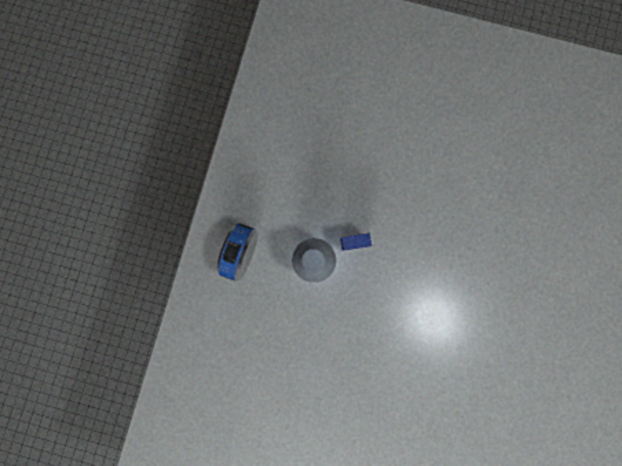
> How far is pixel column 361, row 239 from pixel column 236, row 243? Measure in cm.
18
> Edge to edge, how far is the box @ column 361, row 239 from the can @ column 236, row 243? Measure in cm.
13
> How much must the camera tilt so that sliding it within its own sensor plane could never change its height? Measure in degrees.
3
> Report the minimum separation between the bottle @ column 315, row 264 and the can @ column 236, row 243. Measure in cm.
7
